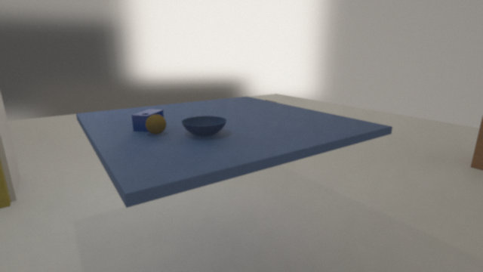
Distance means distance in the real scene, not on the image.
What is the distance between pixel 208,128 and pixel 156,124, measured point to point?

17.6 cm

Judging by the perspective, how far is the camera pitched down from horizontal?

16 degrees

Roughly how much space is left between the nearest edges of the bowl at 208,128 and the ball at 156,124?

5.4 cm

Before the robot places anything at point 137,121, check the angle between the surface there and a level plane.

90 degrees

